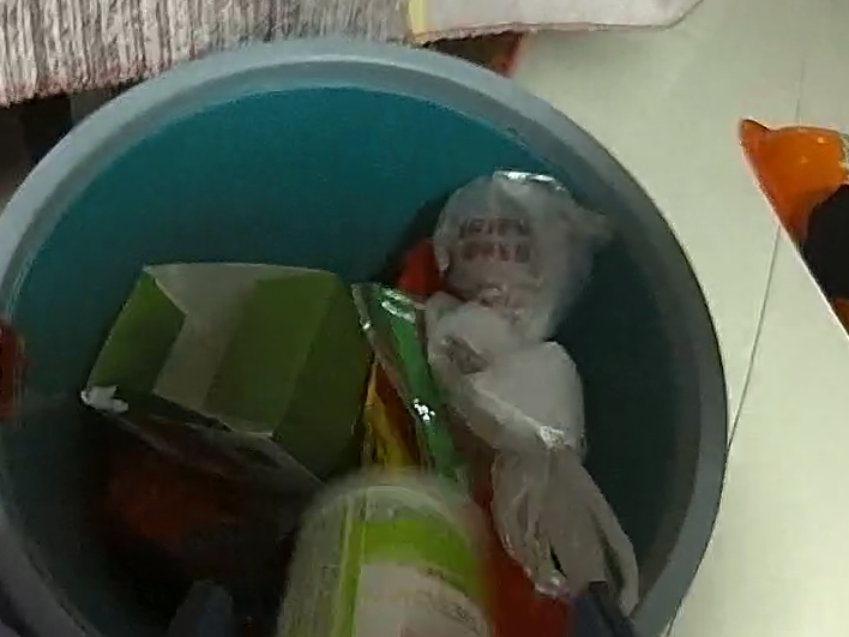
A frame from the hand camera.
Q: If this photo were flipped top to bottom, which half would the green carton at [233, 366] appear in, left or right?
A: left
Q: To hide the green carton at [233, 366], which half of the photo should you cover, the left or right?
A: left
